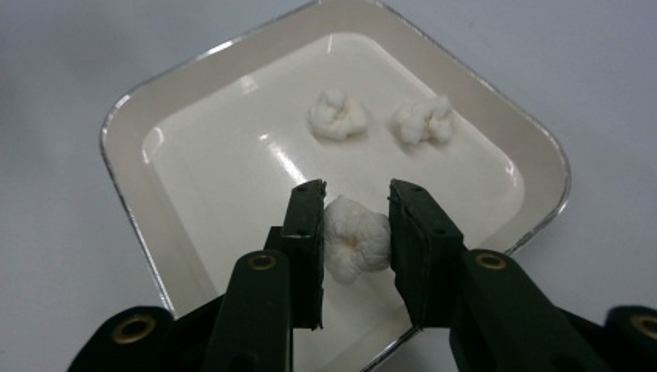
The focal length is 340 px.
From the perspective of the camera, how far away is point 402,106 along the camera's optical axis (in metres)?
0.161

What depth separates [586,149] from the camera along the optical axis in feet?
0.483

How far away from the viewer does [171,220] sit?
13.9cm

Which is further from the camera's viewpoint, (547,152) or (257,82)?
(257,82)

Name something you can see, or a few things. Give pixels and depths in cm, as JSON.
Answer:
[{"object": "white fluffy ball", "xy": [355, 239], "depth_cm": 8.5}]

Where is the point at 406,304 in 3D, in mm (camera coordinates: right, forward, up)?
(19, 79, -28)

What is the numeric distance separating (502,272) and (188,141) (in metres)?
0.142

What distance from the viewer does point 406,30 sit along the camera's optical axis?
0.164m

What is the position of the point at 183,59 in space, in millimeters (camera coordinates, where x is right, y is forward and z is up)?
(-81, 188, 71)

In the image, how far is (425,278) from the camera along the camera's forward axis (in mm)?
70

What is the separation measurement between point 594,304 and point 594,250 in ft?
0.068

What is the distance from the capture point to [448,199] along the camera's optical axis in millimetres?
136

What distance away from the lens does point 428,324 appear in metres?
0.072

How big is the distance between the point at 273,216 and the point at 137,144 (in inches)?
2.95

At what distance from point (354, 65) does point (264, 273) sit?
0.140 m

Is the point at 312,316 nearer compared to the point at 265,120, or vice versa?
the point at 312,316

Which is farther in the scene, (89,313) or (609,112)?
(609,112)

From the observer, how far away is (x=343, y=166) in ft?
0.481
